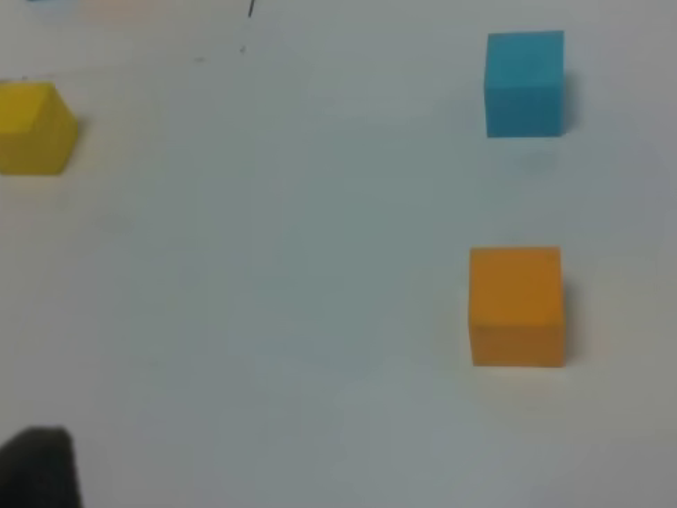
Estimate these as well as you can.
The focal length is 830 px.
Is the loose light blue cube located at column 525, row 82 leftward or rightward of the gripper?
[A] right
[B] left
A
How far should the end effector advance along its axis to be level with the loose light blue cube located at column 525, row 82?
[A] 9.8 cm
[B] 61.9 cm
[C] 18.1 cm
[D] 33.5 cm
D
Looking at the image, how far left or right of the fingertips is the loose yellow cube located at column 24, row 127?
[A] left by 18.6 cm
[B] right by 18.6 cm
A
